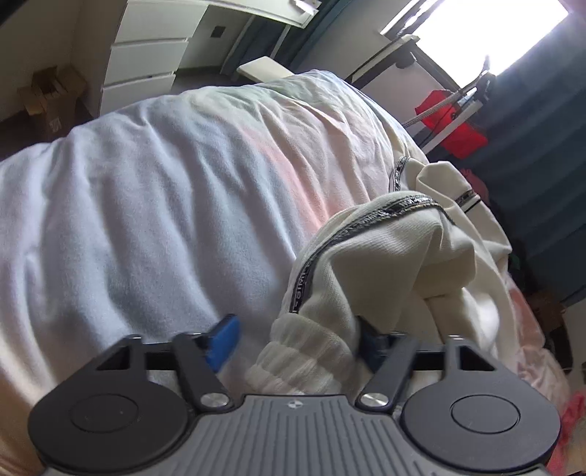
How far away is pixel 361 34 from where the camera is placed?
140.4 centimetres

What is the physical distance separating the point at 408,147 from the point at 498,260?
32.6 centimetres

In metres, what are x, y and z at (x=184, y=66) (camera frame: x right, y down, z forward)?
(-0.775, -1.241, 1.396)

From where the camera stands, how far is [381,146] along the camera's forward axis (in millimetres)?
453

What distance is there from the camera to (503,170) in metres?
1.355

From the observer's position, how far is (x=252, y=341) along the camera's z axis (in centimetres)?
16.1

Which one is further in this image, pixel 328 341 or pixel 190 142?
pixel 190 142

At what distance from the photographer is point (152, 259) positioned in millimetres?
149

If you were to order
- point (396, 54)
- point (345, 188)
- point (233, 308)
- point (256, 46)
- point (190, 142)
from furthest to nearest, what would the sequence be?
1. point (256, 46)
2. point (396, 54)
3. point (345, 188)
4. point (190, 142)
5. point (233, 308)

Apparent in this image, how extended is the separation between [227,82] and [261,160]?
1.886 meters

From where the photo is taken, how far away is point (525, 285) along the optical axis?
4.335 feet

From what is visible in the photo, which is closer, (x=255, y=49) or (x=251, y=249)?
(x=251, y=249)

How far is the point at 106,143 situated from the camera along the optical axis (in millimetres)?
172

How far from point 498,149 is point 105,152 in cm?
192.7

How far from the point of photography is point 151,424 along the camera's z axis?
0.148 ft

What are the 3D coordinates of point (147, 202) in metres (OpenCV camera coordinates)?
(-0.105, -0.034, 0.165)

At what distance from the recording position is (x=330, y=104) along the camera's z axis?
1.405 feet

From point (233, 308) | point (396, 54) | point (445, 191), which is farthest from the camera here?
point (396, 54)

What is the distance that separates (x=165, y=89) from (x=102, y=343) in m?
1.257

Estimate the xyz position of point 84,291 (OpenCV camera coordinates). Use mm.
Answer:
(-118, 22, 114)

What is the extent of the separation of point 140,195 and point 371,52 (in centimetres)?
193.5

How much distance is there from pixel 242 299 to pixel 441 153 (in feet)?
5.457

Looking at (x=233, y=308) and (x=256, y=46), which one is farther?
(x=256, y=46)
